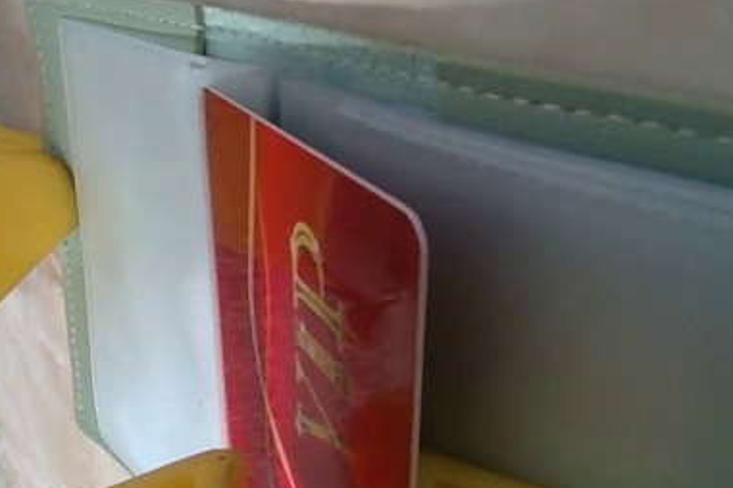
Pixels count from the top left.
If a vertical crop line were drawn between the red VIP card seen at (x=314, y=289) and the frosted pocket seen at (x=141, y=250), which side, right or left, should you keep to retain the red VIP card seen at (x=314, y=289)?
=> right
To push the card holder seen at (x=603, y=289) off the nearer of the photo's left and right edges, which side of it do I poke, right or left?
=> left
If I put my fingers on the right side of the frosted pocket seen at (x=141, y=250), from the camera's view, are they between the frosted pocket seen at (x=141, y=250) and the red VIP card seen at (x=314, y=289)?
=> yes
